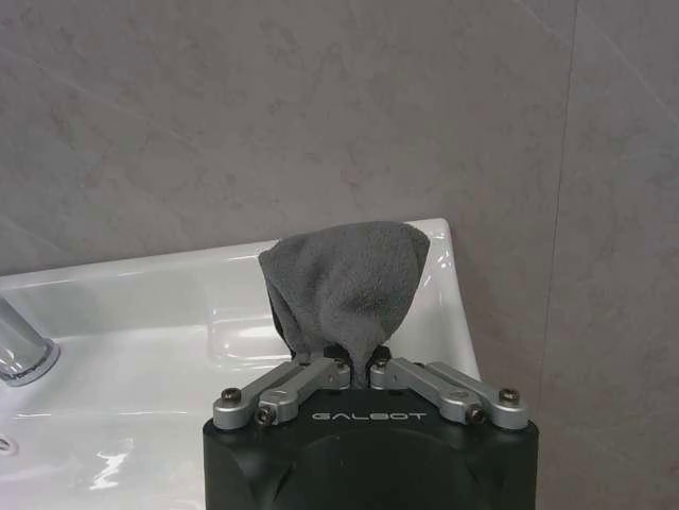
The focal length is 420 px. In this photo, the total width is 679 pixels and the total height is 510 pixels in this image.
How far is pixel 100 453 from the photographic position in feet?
1.16

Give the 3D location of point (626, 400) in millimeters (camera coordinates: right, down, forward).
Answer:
(321, 155, 448)

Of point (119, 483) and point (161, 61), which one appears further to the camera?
point (119, 483)

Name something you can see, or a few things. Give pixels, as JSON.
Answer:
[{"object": "towel", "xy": [345, 282]}]

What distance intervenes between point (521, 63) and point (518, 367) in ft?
0.99

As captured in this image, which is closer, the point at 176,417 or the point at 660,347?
the point at 176,417

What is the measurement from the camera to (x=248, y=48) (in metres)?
0.29

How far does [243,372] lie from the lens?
1.126 feet

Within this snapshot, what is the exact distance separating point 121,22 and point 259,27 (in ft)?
0.32

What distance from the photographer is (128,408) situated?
339 millimetres

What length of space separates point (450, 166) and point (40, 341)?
407 millimetres

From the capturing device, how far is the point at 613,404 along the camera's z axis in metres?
0.45

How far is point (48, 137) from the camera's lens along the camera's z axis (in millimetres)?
338

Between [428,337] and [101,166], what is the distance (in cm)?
30.0

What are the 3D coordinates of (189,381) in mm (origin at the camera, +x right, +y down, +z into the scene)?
(-122, 105, 350)

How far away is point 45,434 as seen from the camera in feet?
1.17

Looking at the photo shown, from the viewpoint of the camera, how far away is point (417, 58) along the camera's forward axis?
0.923ft

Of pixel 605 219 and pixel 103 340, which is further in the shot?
pixel 103 340
